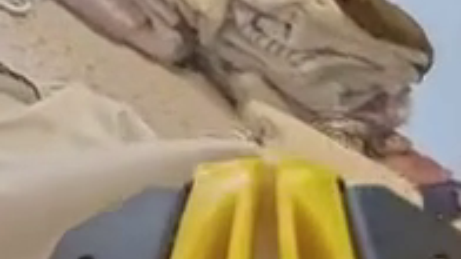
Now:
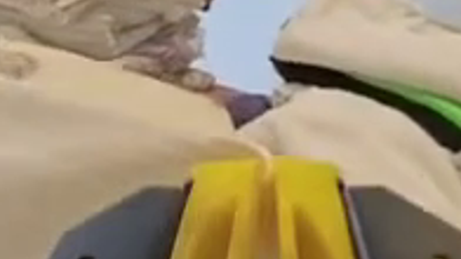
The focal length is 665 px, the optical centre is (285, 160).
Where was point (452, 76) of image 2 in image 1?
out of view
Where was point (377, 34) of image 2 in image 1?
out of view
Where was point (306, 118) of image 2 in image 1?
out of view
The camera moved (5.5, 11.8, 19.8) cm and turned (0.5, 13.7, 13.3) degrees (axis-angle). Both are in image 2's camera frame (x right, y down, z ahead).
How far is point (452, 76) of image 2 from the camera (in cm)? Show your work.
Same point in image 1: out of view, so can't triangulate
Estimated depth ≈ 88.0 cm
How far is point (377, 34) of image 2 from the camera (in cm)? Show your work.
Same point in image 1: out of view, so can't triangulate
Estimated depth ≈ 93.2 cm
